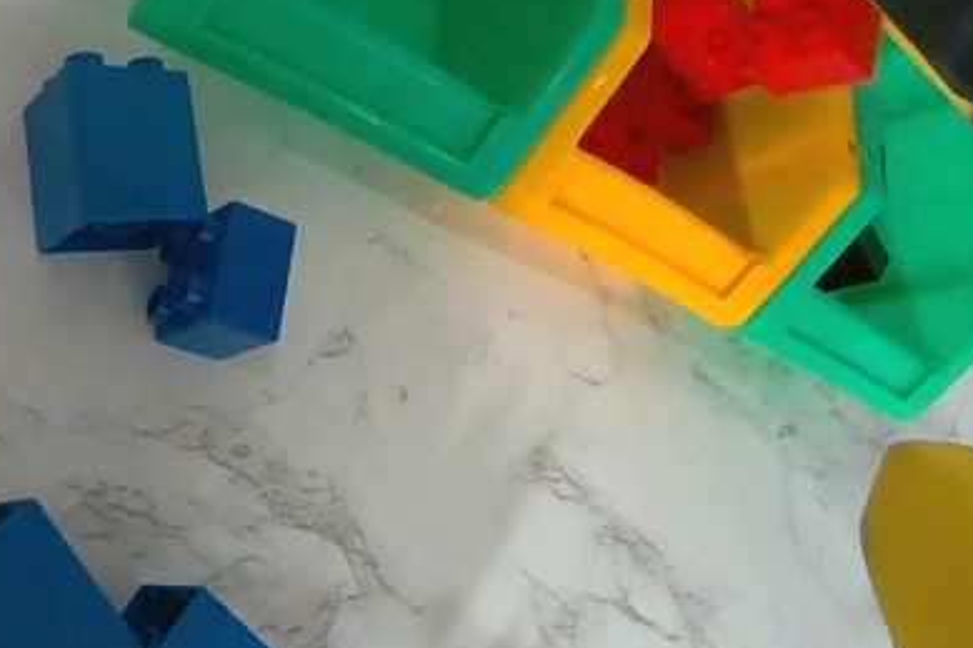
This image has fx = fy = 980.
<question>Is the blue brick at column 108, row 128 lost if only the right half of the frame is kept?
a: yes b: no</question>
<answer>a</answer>
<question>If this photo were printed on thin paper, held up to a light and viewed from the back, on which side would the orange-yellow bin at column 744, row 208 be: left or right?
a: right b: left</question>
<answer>b</answer>
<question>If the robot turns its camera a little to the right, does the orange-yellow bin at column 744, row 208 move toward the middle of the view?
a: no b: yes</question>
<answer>b</answer>
